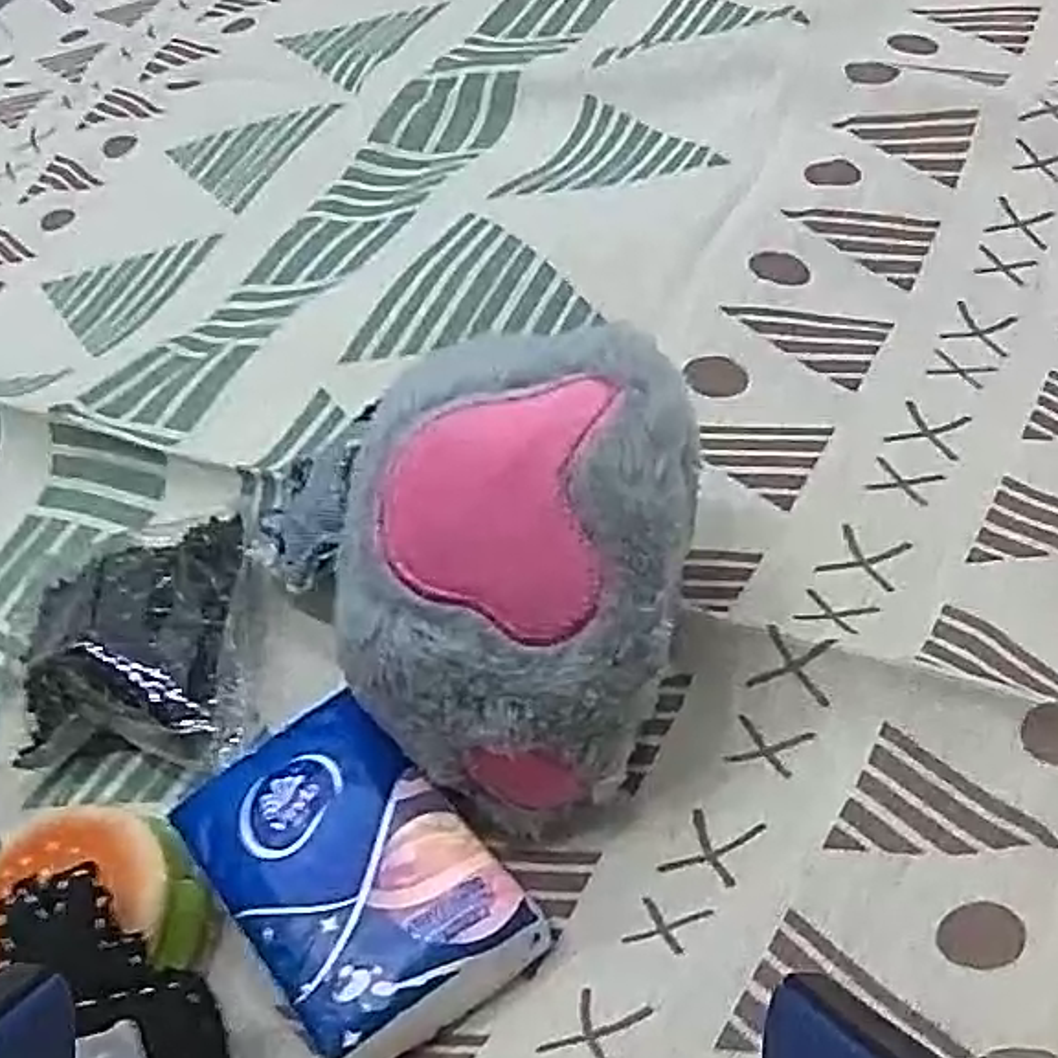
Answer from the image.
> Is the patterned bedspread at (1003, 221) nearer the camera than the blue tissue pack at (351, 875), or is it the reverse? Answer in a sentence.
Looking at the patterned bedspread at (1003, 221) and the blue tissue pack at (351, 875), what sits nearer the lens is the blue tissue pack.
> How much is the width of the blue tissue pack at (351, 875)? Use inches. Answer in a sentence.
Measured across, the blue tissue pack at (351, 875) comes to 2.0 inches.
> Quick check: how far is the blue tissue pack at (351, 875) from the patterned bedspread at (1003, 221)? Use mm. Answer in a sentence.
The vector from the blue tissue pack at (351, 875) to the patterned bedspread at (1003, 221) has a length of 268 millimetres.
